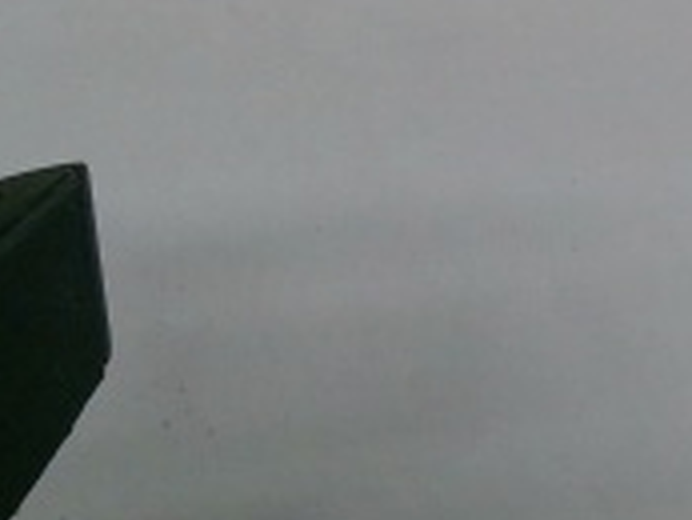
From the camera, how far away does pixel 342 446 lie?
0.138 m

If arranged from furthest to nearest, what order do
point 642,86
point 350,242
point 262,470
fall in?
1. point 642,86
2. point 350,242
3. point 262,470

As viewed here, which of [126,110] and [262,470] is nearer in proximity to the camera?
[262,470]

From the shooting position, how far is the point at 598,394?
0.486ft

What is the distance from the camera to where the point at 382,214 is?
0.524ft

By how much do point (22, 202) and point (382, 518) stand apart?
7.6 centimetres

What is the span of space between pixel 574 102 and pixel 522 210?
0.032m

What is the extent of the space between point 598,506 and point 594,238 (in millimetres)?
51

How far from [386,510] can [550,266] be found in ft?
0.178

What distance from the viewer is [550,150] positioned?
0.173 metres

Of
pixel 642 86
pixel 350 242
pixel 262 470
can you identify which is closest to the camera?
pixel 262 470

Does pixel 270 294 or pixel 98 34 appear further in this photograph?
pixel 98 34

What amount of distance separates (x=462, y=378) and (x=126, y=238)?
0.200ft

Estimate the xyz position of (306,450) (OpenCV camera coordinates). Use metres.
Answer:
(-0.006, 0.029, 0.137)

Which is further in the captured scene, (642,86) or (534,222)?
(642,86)

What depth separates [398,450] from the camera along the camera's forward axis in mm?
139

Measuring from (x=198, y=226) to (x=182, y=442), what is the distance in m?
0.037

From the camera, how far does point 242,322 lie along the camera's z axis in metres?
0.146

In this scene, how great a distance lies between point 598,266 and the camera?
0.161 meters

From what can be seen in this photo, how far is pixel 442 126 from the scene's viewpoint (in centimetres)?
17.2

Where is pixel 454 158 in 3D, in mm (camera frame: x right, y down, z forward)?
(22, -20, 169)

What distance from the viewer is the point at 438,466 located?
13.9cm

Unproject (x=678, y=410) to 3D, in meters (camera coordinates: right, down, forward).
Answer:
(0.058, 0.026, 0.148)
